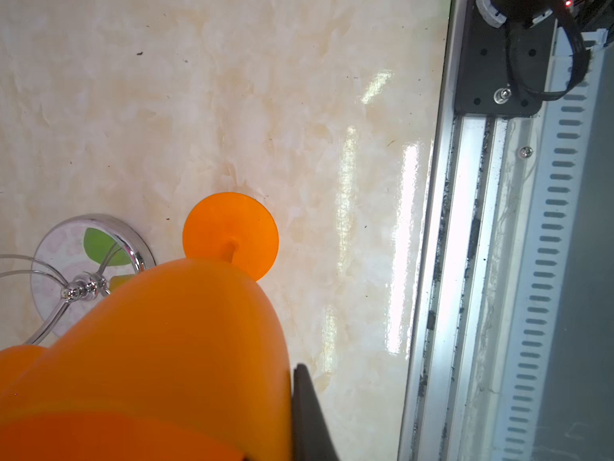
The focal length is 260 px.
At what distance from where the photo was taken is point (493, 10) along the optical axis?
0.772 ft

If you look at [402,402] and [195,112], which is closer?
[195,112]

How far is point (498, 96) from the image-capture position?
0.253 meters

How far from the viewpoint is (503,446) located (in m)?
0.294

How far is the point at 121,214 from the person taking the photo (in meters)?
0.288

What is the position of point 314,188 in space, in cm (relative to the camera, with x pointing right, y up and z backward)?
(0.6, 4.1, -27.8)

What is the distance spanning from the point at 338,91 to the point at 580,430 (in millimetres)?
401

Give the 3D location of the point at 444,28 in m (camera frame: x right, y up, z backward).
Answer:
(0.129, 0.179, -0.259)

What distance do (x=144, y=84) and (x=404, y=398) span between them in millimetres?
426

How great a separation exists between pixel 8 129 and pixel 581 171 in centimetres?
60.8

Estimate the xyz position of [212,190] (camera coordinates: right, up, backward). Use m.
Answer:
(-0.104, 0.041, -0.282)

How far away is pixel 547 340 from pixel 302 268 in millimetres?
254

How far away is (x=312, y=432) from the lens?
64 millimetres

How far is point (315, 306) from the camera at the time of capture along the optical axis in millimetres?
290

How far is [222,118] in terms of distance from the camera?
274mm

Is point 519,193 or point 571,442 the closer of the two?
point 519,193

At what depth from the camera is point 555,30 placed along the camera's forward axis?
0.248 metres

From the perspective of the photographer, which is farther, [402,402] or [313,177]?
[402,402]

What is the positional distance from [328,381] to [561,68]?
0.362 metres

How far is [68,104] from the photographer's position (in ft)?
0.913

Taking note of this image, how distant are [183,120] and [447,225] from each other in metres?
0.294
